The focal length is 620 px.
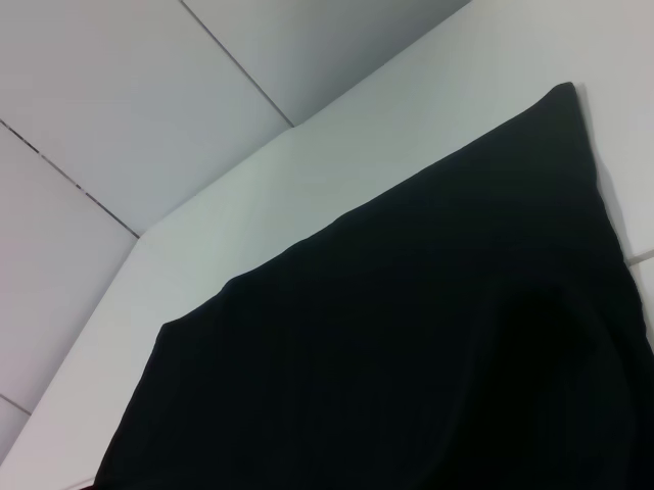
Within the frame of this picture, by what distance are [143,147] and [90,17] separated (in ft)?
0.726

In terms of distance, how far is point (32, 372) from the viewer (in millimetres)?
960

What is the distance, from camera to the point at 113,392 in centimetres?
74.3

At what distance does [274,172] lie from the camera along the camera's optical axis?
0.913m

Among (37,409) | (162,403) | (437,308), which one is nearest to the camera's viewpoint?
(437,308)

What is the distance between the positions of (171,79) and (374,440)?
0.765 metres

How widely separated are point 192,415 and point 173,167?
0.621 meters

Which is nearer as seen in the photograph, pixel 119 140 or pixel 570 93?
pixel 570 93

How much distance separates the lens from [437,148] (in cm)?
60.4

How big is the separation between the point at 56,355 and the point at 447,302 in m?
0.787

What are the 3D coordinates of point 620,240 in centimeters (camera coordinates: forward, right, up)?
(36.5, 16.8, 0.4)

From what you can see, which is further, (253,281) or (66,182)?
(66,182)

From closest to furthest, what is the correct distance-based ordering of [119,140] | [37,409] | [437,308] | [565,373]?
1. [565,373]
2. [437,308]
3. [37,409]
4. [119,140]

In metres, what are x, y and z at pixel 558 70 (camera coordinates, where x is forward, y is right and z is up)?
(0.547, 0.197, 0.155)

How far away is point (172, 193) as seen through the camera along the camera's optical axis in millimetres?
1126

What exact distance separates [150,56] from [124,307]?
0.390m

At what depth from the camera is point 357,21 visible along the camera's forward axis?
35.23 inches

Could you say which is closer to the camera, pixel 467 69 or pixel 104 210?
pixel 467 69

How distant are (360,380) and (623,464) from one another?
19.6cm

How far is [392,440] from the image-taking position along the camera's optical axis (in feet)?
1.221

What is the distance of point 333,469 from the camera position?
0.391 meters

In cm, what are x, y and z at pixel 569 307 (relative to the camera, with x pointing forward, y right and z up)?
(34.6, 13.1, -3.3)

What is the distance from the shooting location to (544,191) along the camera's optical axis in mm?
436
